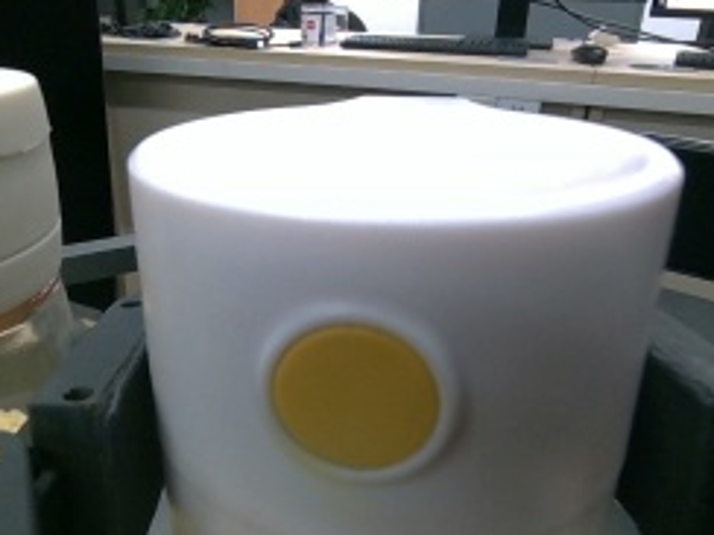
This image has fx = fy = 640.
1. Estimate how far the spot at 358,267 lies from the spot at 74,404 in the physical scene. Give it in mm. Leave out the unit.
37
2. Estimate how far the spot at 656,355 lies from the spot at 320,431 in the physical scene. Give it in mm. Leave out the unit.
45
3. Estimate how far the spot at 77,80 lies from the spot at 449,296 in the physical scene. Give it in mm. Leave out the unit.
1407
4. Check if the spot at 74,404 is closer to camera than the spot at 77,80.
yes
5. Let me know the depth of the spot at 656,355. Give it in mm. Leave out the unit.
79
